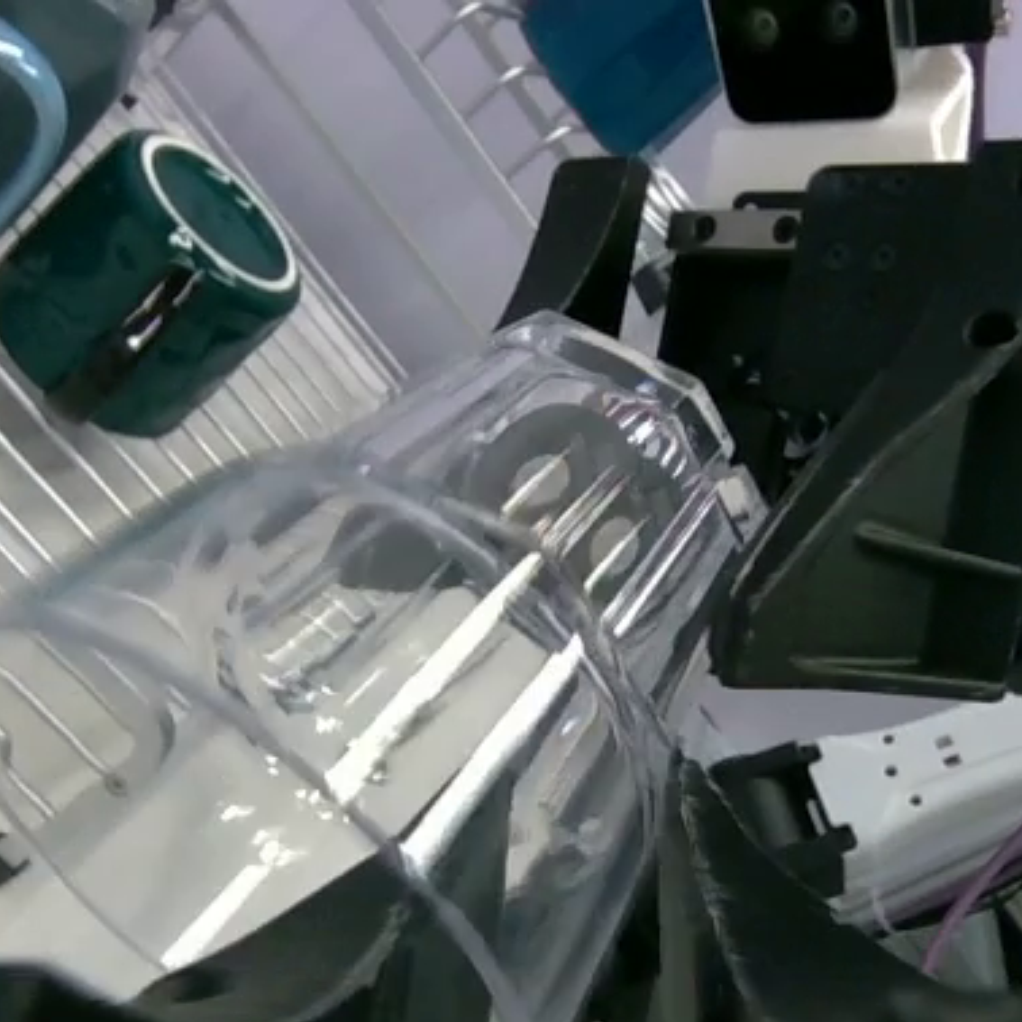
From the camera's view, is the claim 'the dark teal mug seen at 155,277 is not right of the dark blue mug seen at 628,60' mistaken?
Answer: No
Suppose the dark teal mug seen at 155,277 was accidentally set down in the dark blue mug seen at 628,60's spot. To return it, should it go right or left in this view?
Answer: Left
